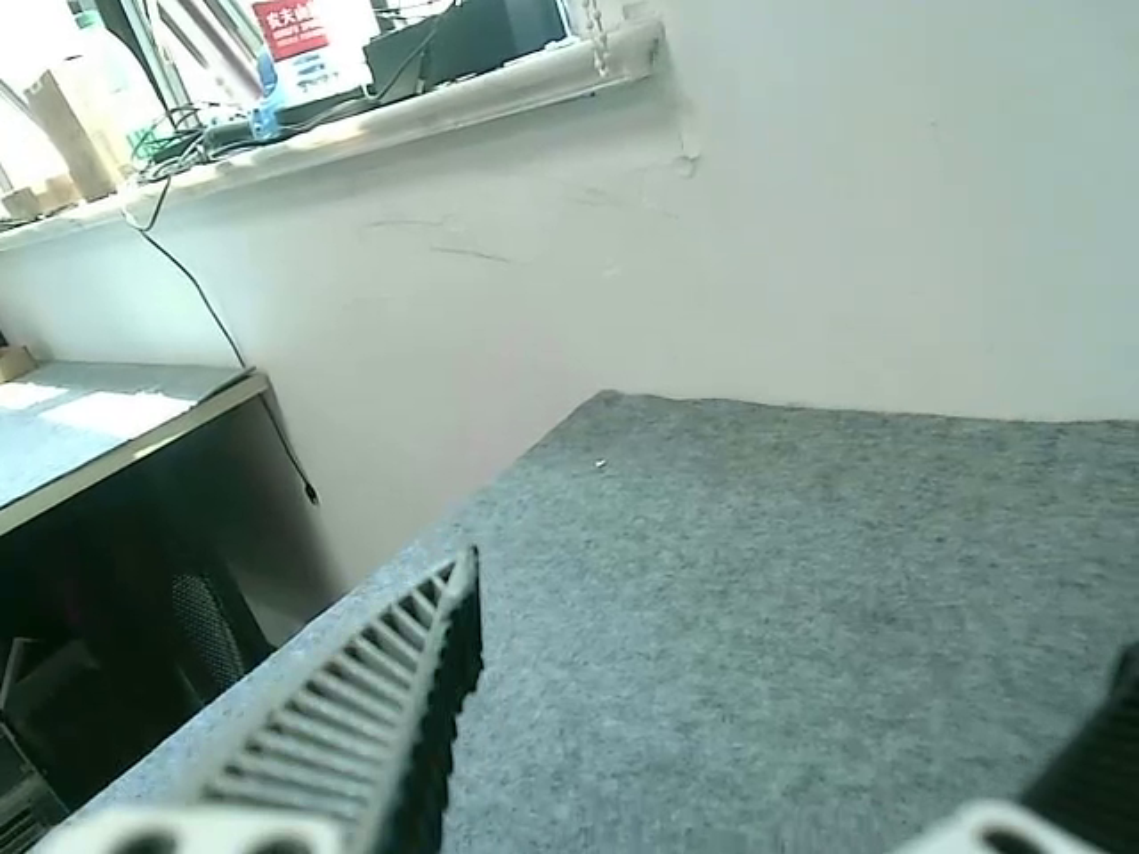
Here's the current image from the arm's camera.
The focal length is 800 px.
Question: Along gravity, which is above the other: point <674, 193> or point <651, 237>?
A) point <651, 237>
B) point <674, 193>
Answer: B

